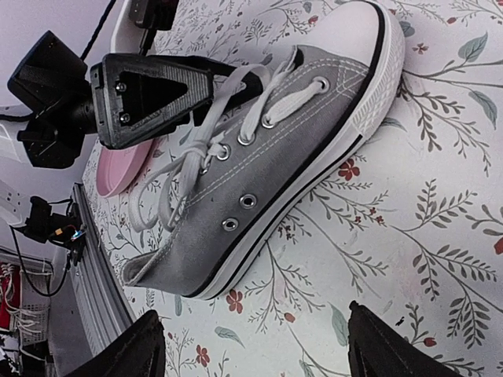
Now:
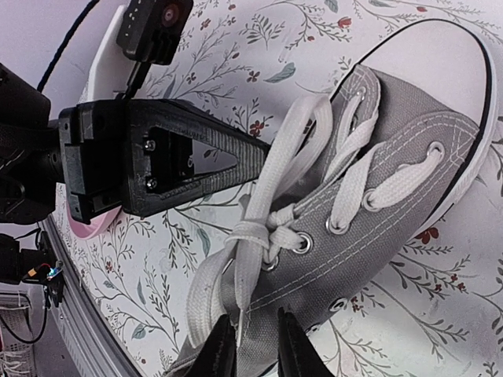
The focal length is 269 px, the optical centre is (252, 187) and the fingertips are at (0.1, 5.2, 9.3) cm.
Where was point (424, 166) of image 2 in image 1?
[305, 92]
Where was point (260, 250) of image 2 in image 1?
[198, 157]
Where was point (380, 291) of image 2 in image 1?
[308, 221]
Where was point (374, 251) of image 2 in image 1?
[271, 155]
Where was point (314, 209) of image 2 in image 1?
[235, 130]
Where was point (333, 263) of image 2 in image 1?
[242, 165]
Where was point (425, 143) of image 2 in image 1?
[309, 78]
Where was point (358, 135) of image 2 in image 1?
[272, 83]
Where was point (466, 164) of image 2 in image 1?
[359, 97]
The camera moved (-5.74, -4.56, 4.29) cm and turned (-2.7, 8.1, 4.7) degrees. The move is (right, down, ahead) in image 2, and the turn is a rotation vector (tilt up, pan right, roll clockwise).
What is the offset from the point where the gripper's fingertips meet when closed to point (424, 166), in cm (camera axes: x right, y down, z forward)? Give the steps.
Match in image 1: (305, 92)
Lens distortion: too large to triangulate
Depth by eye ≈ 8.4 cm
Right of the camera ≈ 6.3 cm
Down from the camera ≈ -0.7 cm
Offset = (right, down, depth) - fingertips = (6.3, -0.7, 8.4) - (0.1, 5.2, 9.3) = (6.2, -5.9, -0.9) cm
Between the fingers? no
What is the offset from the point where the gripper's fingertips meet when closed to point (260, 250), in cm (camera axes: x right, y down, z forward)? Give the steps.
Match in image 1: (198, 157)
Lens distortion: small
Without the rotation = (198, 157) rotated by (2.7, -8.1, -4.7) degrees = (154, 149)
Disparity in x = 154 - 260 = -106 px
Pixels from centre = 154 - 252 = -98 px
Depth = (focal length * move right - pixels from centre * move ahead) / disparity = (269 * (-5.74) - (-98) * 4.29) / (-106) = (-1544.06 - (-420.42)) / (-106) = -1123.64 / (-106) = 10.6 cm
Right of the camera = (x - centre x) * depth / focal length = (260 - 252) * 10.6 / 269 = 0.3 cm
Down from the camera = (y - centre y) * depth / focal length = (250 - 187) * 10.6 / 269 = 2.5 cm
Offset = (right, down, depth) - fingertips = (0.3, 2.5, 10.6) - (0.1, 5.2, 9.3) = (0.2, -2.7, 1.3) cm
Between the fingers? no
